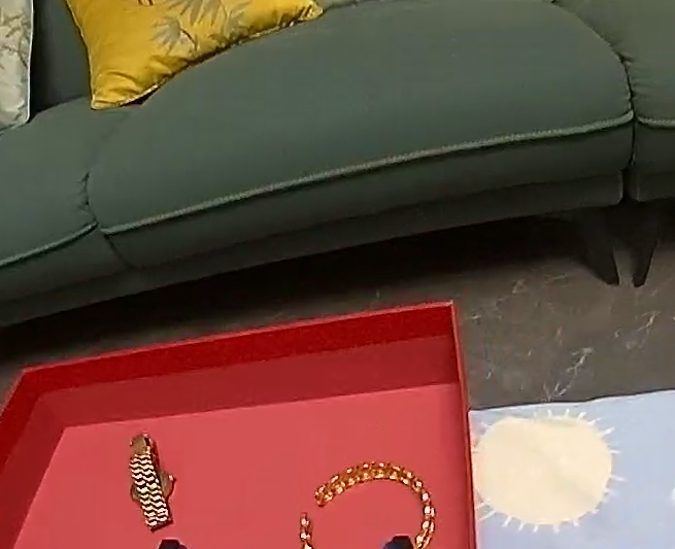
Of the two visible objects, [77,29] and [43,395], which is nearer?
[43,395]

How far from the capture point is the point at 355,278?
110.1cm

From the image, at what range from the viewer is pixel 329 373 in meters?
0.310

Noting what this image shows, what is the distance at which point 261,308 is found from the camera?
1.100m

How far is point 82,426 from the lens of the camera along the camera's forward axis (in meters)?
0.348

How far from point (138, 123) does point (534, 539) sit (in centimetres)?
82.3

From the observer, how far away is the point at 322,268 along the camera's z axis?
1.149 m

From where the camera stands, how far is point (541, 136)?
715 millimetres

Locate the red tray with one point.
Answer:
(445, 378)

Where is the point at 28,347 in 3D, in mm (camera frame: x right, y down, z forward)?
(-650, 137, 1221)

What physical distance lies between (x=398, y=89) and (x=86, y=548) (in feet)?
2.065

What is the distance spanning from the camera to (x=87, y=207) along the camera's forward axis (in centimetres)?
82.6

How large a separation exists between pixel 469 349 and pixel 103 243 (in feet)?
1.768

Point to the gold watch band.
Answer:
[150, 492]

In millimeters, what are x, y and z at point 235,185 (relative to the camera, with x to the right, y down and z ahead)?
(-124, -111, 775)

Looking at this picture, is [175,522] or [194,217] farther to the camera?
[194,217]

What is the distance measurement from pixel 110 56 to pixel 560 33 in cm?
75.0

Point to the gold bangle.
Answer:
[369,528]

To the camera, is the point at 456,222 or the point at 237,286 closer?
the point at 456,222

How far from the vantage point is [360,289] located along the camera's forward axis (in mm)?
1068
